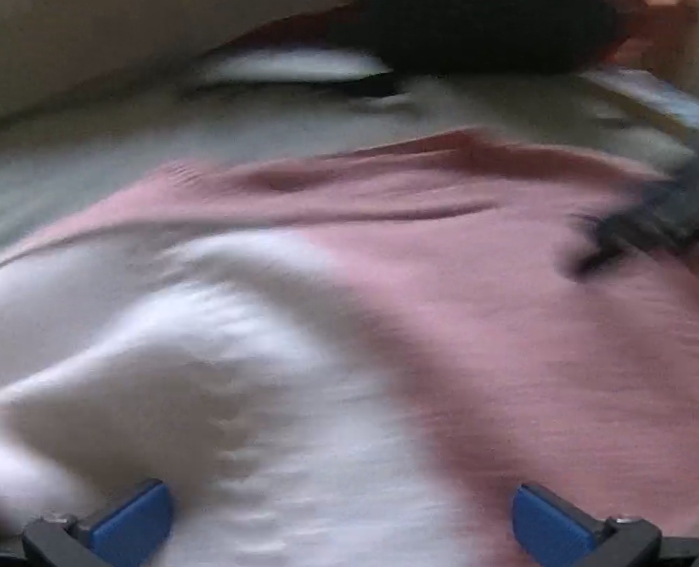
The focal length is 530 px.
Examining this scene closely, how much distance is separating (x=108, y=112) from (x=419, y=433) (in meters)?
0.37

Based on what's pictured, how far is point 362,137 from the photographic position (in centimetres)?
37.1

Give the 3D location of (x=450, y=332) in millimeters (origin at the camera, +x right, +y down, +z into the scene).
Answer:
(38, 18, 195)

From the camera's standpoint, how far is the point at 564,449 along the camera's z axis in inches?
6.24

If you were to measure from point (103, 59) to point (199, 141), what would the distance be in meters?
0.16

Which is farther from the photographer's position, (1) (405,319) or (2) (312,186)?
(2) (312,186)

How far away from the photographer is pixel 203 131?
0.36 metres

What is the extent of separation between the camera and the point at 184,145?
339 mm

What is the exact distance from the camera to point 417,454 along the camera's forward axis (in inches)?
5.92

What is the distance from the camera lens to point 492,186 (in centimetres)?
31.2

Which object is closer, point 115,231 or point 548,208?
point 115,231

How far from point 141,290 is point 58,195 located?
0.445 feet

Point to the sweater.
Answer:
(321, 339)

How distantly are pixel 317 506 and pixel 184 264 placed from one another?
12.1 centimetres

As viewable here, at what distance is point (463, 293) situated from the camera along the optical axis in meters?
0.22

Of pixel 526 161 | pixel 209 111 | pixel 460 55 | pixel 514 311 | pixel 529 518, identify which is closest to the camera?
pixel 529 518

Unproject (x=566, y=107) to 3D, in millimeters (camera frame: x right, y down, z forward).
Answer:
(238, -202, 527)

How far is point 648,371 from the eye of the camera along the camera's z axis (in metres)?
0.20
